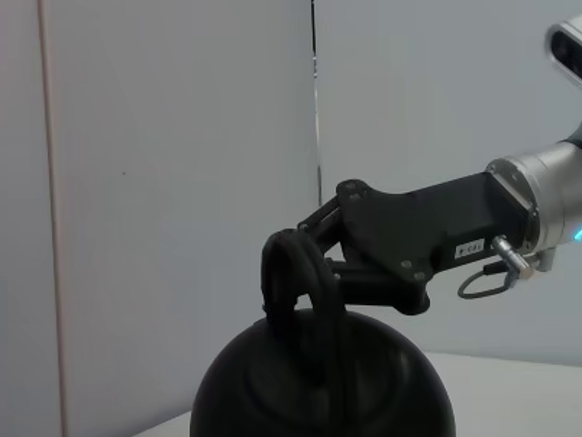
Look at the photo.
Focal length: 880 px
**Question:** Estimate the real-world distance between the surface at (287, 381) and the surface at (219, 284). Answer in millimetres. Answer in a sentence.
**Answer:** They're about 403mm apart.

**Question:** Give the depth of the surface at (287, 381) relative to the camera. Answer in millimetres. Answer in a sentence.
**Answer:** I'd say 411mm.

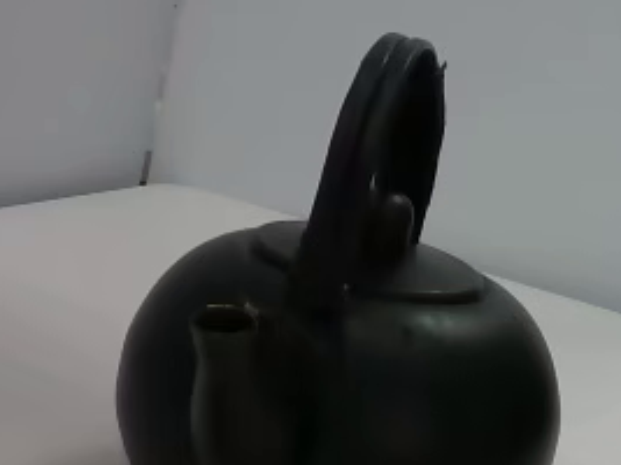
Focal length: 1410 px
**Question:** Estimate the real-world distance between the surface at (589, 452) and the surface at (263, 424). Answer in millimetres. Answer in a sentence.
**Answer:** They're about 244mm apart.

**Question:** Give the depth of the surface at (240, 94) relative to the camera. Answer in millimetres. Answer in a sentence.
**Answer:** I'd say 891mm.

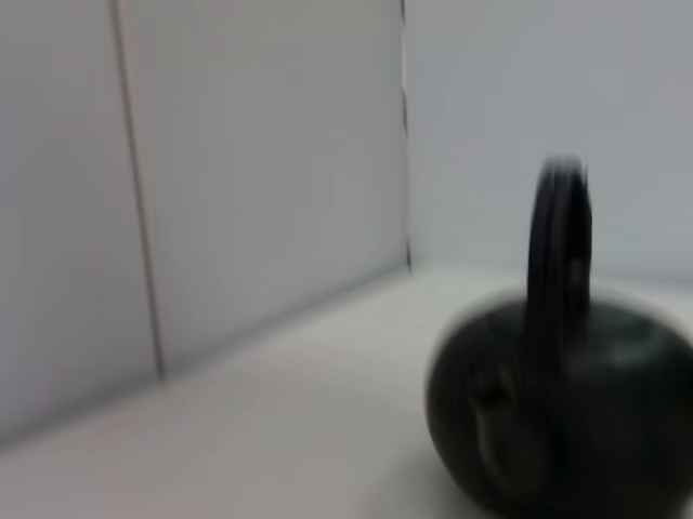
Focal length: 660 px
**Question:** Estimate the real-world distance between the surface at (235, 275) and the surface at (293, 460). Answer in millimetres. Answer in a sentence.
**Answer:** They're about 224mm apart.

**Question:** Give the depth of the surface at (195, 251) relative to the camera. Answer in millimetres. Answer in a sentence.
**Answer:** I'd say 523mm.

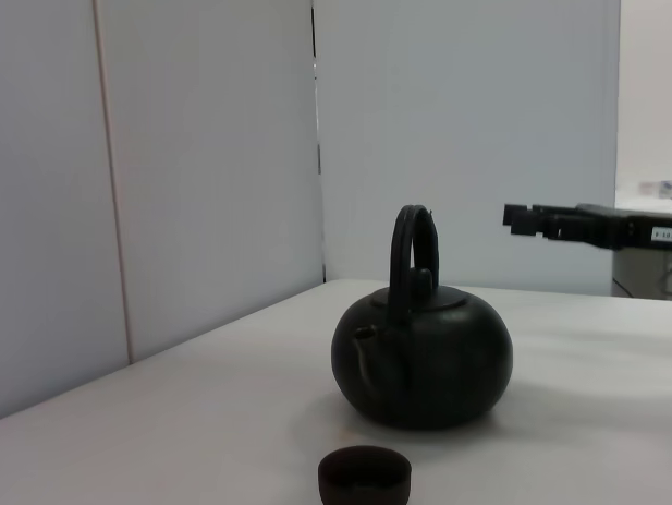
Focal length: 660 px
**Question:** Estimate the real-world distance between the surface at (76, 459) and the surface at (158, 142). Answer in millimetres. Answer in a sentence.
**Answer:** They're about 333mm apart.

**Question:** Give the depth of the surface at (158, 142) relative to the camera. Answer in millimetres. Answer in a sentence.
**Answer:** I'd say 672mm.

